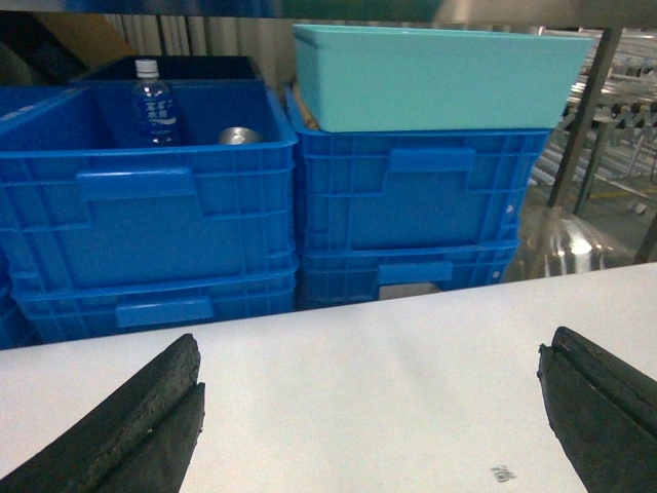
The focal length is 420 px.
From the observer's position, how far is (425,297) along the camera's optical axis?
21.61 inches

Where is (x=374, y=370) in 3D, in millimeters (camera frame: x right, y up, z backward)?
(38, -119, -436)

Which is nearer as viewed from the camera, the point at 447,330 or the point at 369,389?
the point at 369,389

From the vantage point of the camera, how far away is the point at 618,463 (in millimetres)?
76

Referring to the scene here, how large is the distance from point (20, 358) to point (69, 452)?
1.585ft

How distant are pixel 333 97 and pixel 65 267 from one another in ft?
1.101

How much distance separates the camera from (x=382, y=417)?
1.255ft

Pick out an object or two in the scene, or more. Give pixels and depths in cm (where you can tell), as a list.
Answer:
- water bottle (155,103)
- can (238,135): 60.9 cm

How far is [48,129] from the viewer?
1.786 feet

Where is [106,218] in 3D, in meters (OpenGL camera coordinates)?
(-0.235, 0.040, -0.420)

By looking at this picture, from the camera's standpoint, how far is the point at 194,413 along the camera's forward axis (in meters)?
0.098

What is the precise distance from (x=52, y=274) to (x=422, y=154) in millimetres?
428

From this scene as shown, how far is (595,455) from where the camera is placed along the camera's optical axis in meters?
0.082

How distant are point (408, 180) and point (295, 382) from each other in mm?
273

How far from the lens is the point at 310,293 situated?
0.572 m

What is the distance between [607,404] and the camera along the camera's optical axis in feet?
0.253

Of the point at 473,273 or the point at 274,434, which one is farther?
the point at 473,273
